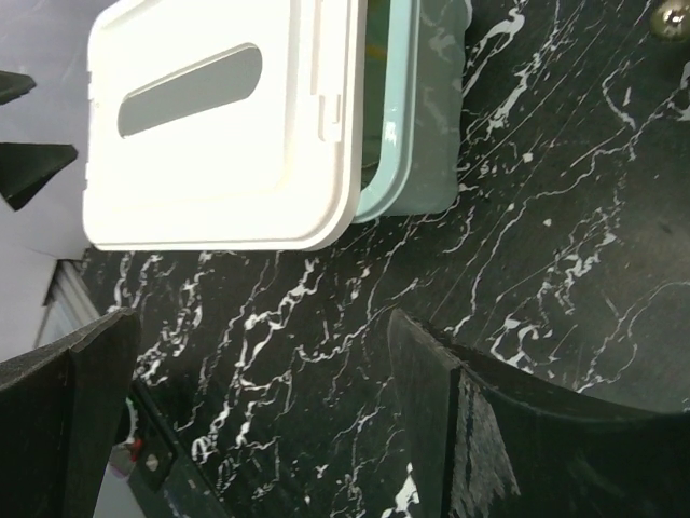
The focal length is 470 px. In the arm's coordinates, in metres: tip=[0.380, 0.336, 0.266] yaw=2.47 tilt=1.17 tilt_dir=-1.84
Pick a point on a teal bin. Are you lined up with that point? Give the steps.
Teal bin: pixel (397, 40)
Where the gripper would land if it went straight down: (501, 323)
Gap right in the image ~ 0.003 m
Gap up in the image ~ 0.142 m
Image right, in the arm's axes = (cos(yaw), sin(yaw)) = (cos(2.47), sin(2.47)) = (-0.783, 0.622)
Image up, in the arm's axes = (-sin(yaw), cos(yaw)) = (-0.622, -0.783)
Move = gap right * image right + gap up * image up = 0.003 * (-0.783, 0.622) + 0.142 * (-0.622, -0.783) = (-0.091, -0.109) m
Target = tip + move = (0.380, 0.336) + (-0.091, -0.109) = (0.289, 0.227) m
Length of the move = sqrt((-0.091)**2 + (-0.109)**2) = 0.142 m
Lined up (within 0.02 m)? 0.142 >= 0.02, so no
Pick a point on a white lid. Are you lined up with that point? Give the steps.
White lid: pixel (229, 178)
Where the gripper would land if it went straight down: (501, 323)
Gap right in the image ~ -0.111 m
Gap up in the image ~ 0.092 m
Image right, in the arm's axes = (cos(yaw), sin(yaw)) = (cos(2.47), sin(2.47)) = (-0.783, 0.622)
Image up, in the arm's axes = (-sin(yaw), cos(yaw)) = (-0.622, -0.783)
Move = gap right * image right + gap up * image up = -0.111 * (-0.783, 0.622) + 0.092 * (-0.622, -0.783) = (0.030, -0.141) m
Target = tip + move = (0.380, 0.336) + (0.030, -0.141) = (0.410, 0.195) m
Length of the move = sqrt(0.030**2 + (-0.141)**2) = 0.144 m
Lined up (within 0.02 m)? 0.144 >= 0.02, so no
